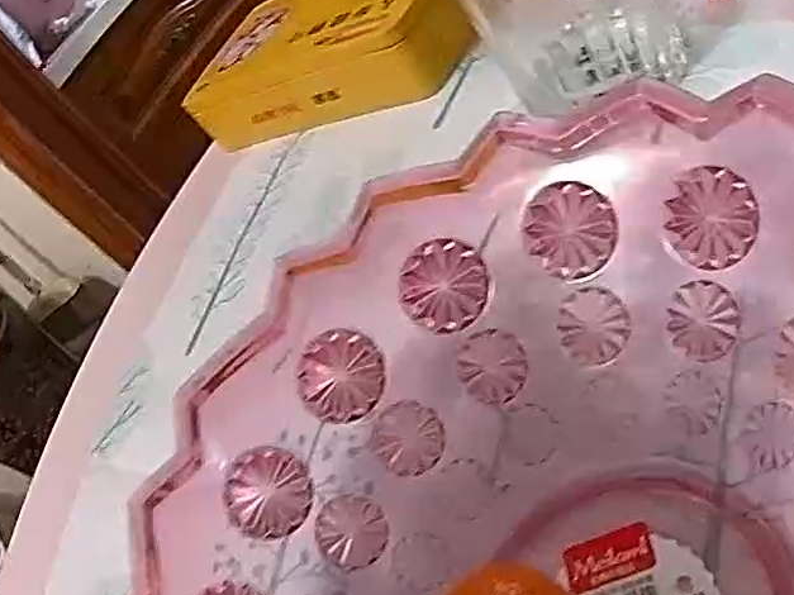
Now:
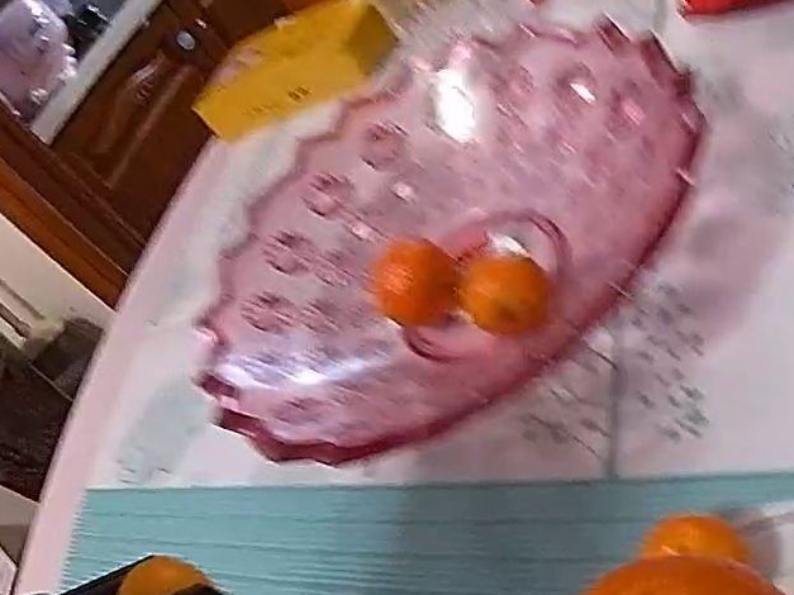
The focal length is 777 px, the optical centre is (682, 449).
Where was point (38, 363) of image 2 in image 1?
[48, 325]
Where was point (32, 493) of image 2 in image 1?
[29, 474]
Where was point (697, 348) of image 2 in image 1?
out of view
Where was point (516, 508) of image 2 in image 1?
out of view
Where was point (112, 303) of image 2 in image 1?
[129, 270]
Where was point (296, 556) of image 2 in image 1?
out of view
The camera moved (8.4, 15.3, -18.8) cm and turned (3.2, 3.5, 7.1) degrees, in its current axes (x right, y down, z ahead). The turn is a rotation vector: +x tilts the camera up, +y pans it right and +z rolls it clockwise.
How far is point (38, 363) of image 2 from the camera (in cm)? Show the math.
Match in image 1: (48, 325)
Lens distortion: too large to triangulate
Estimated depth: about 114.2 cm
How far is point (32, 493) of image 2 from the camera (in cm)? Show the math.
Match in image 1: (29, 474)
Lens distortion: too large to triangulate
Estimated depth: about 109.8 cm
